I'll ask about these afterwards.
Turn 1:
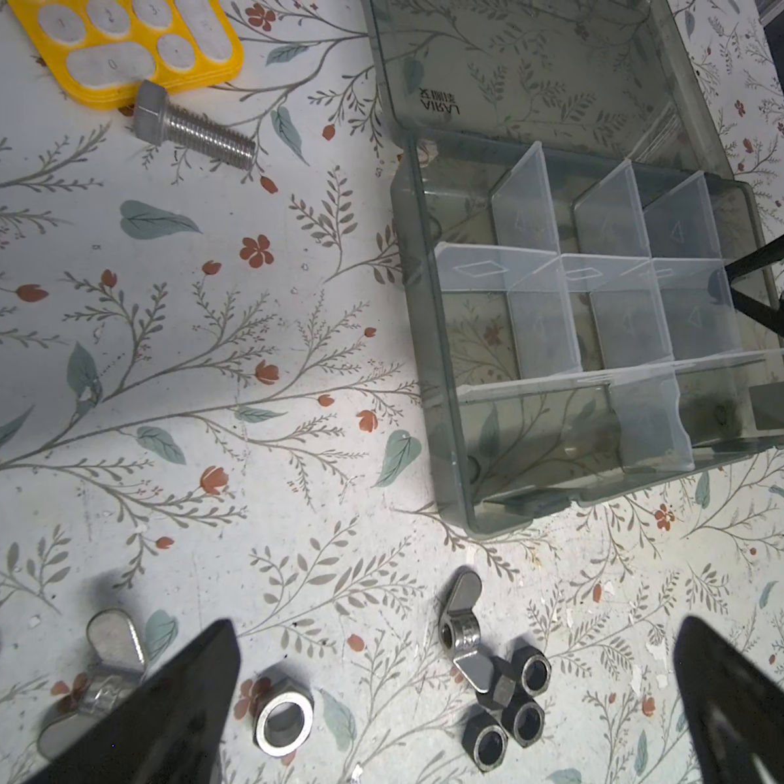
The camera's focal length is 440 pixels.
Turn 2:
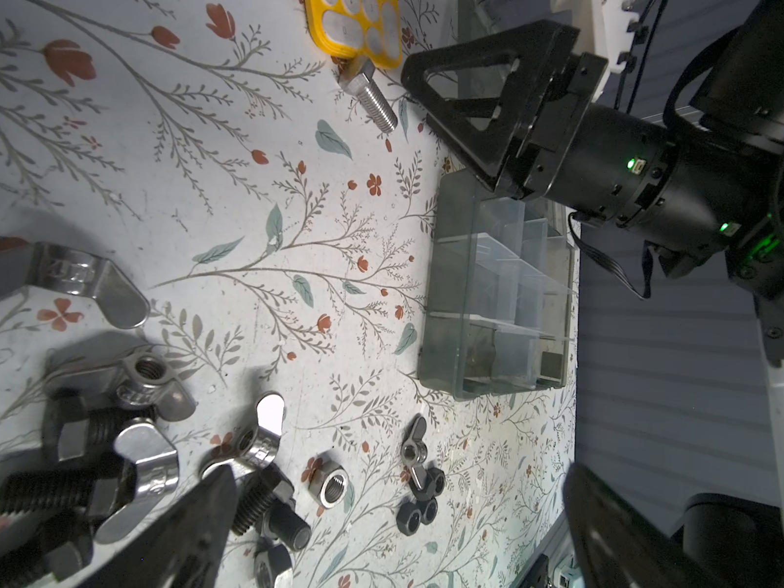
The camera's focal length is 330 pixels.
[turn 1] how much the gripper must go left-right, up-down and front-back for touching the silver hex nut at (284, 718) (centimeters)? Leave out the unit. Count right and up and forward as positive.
[-7.5, -12.1, 5.4]
